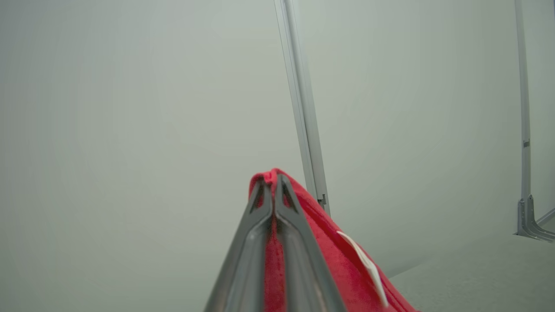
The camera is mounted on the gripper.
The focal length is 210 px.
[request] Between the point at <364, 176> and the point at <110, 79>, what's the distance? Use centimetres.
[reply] 76.4
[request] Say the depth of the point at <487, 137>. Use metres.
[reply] 0.831
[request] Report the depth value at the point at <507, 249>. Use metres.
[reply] 0.467
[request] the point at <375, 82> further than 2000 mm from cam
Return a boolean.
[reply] false
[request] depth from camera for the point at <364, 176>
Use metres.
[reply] 0.705
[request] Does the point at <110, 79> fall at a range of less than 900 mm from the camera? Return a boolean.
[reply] true
